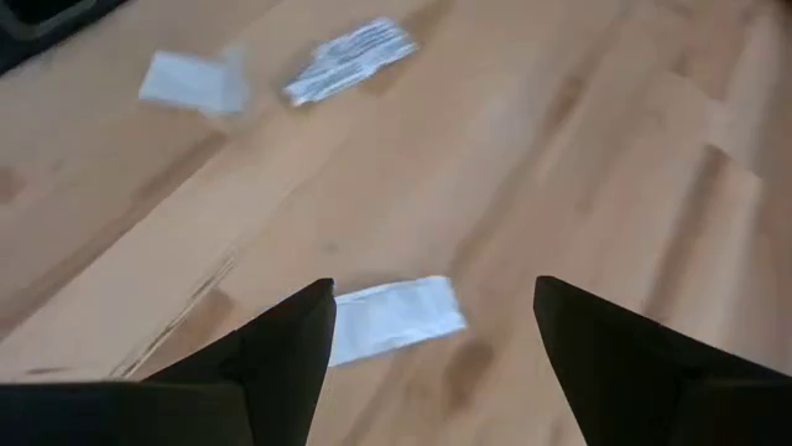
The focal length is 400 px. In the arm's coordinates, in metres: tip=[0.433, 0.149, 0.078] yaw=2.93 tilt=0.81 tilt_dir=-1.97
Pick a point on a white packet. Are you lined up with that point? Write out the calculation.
White packet: at (392, 316)
Going straight down, the gripper lands at: (393, 336)
Error right in the image ~ -0.001 m
Error up in the image ~ 0.009 m
Image right, in the arm's axes = (cos(yaw), sin(yaw)) = (cos(2.93), sin(2.93)) = (-0.978, 0.210)
Image up, in the arm's axes = (-sin(yaw), cos(yaw)) = (-0.210, -0.978)
Move = error right * image right + error up * image up = -0.001 * (-0.978, 0.210) + 0.009 * (-0.210, -0.978) = (-0.001, -0.009) m
Goal = tip + move = (0.433, 0.149) + (-0.001, -0.009) = (0.432, 0.140) m
Distance to move = sqrt((-0.001)**2 + (-0.009)**2) = 0.009 m
Lined up (within 0.02 m)? 0.009 < 0.02, so yes
